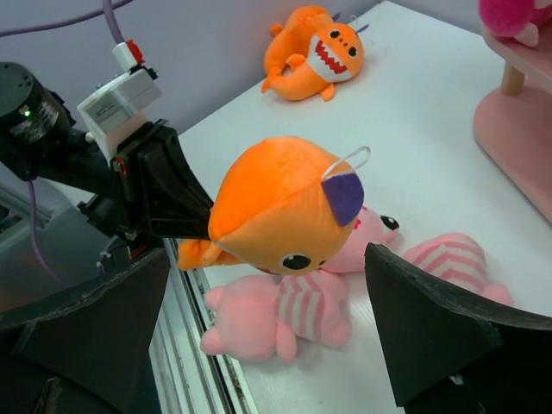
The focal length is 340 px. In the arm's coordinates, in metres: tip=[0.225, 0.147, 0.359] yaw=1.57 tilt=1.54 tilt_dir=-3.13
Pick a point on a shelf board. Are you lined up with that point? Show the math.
Shelf board: pixel (531, 60)
Where the gripper would land if it went straight down: (369, 391)
Offset right in the picture: about 0.234 m
Offset up in the picture: about 0.253 m
Picture right, in the arm's axes = (cos(yaw), sin(yaw)) = (cos(1.57), sin(1.57)) = (0.001, 1.000)
Picture up, in the arm's axes = (-sin(yaw), cos(yaw)) = (-1.000, 0.001)
Move = offset right * picture right + offset up * picture up = 0.234 * (0.001, 1.000) + 0.253 * (-1.000, 0.001) = (-0.253, 0.234) m
Target = tip + move = (0.225, 0.147) + (-0.253, 0.234) = (-0.028, 0.381) m
Distance to move = sqrt((-0.253)^2 + 0.234^2) = 0.345 m
Lined up (within 0.02 m)? 0.345 >= 0.02, so no
